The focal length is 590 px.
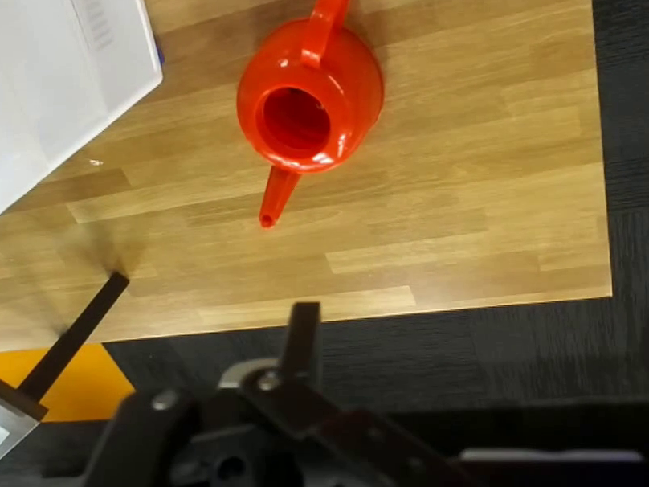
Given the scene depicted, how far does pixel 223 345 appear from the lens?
206.8 cm

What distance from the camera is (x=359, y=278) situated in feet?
2.105

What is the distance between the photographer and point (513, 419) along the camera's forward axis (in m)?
1.963

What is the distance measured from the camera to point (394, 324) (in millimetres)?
1818

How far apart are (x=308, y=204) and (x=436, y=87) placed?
0.180 metres

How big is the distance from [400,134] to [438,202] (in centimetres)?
7.8

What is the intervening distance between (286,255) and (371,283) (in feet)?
0.321

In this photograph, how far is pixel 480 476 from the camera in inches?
3.28

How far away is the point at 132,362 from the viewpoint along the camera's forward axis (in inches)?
89.07

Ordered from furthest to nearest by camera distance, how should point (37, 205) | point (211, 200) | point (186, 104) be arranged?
point (37, 205) > point (211, 200) > point (186, 104)

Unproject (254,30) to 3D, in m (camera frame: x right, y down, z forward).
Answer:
(-0.058, -0.180, 0.509)

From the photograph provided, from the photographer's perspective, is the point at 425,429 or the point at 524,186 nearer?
the point at 524,186

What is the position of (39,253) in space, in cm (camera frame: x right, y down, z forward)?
(-34.4, 1.3, 74.9)

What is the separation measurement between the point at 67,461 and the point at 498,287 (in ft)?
9.417

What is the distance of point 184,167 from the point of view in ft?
2.013

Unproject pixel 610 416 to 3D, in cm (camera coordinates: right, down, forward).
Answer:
(93.0, 56.5, 184.4)

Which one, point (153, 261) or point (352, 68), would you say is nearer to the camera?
point (352, 68)

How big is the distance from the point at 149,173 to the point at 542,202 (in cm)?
39.5

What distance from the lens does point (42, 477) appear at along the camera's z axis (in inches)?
120.37

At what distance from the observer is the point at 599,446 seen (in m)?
1.936

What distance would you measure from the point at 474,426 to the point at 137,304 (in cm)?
158.2

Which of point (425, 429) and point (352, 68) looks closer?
point (352, 68)

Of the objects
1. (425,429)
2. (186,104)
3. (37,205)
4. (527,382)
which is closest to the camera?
(186,104)
